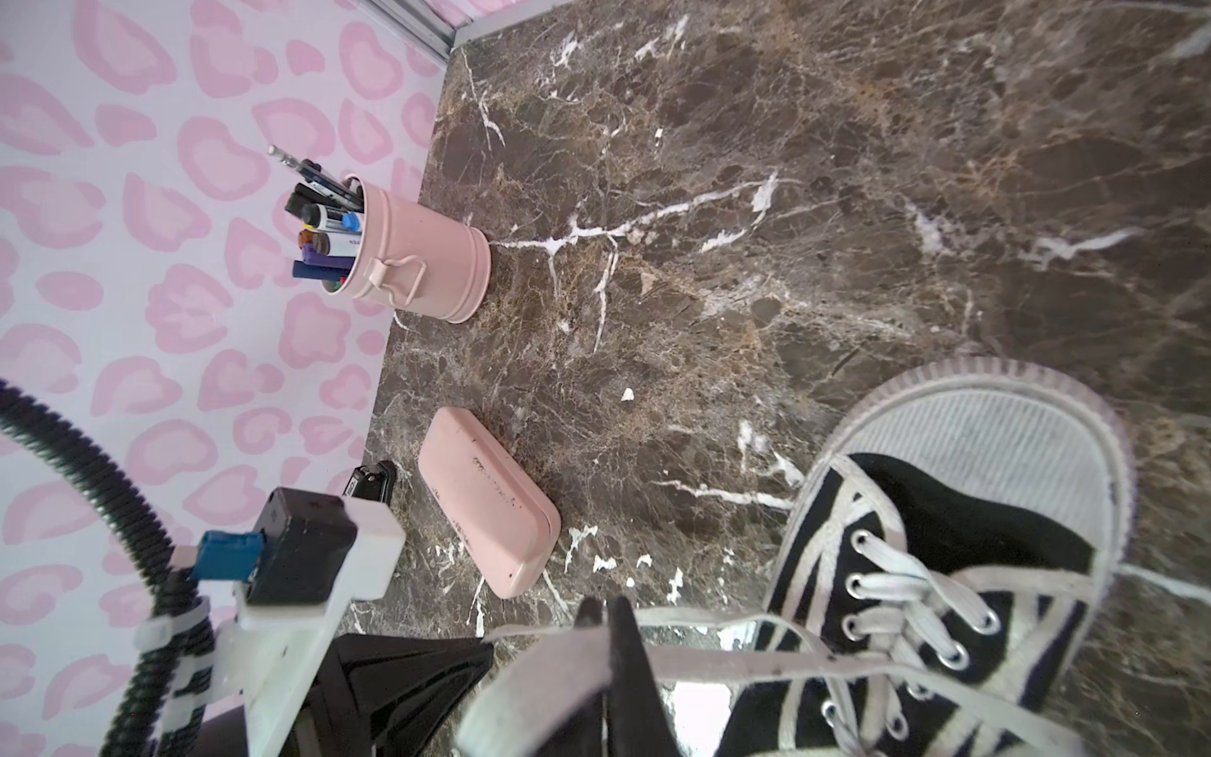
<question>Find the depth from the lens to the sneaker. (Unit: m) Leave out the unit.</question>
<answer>0.154</answer>
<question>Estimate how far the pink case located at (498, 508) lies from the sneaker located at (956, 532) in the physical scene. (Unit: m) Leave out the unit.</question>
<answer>0.270</answer>
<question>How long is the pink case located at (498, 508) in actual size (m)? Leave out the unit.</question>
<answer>0.164</answer>
